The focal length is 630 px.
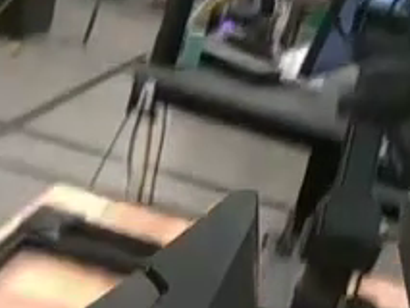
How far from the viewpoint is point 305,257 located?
0.720m

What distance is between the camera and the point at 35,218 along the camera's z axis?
2.794ft

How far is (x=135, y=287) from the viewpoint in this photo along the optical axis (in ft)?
0.238

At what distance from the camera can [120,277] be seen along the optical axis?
771 millimetres

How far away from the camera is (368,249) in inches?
26.73

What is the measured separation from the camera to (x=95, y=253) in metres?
0.809

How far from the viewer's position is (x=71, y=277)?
0.756m

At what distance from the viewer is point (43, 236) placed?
0.820 meters

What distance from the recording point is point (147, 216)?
915mm
